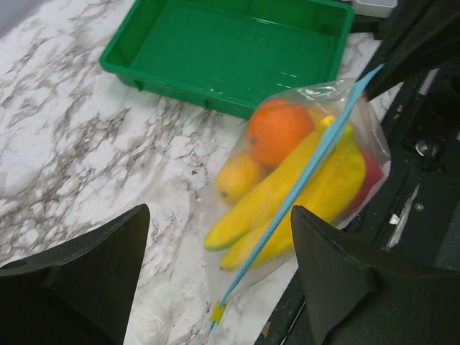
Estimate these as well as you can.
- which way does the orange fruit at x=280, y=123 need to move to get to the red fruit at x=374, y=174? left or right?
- Right.
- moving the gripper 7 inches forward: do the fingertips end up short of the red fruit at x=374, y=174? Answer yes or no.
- No.
